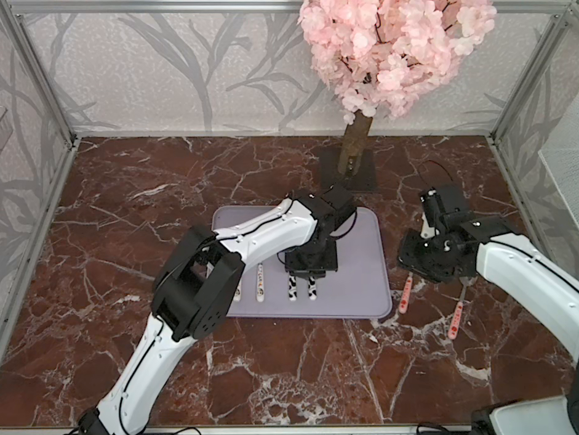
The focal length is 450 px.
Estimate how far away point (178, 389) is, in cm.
82.5
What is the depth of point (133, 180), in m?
1.13
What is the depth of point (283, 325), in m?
0.90
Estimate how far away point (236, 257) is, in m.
0.58
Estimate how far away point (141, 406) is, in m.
0.64
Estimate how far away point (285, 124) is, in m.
1.25
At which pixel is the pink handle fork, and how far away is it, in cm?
(403, 308), 91.0 cm
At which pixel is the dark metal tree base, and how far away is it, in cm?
(332, 179), 113.1 cm
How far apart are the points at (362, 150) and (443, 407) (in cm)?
54.7
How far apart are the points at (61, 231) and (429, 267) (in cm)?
79.6
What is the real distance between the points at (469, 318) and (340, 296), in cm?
25.9
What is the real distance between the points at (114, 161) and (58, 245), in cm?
26.5
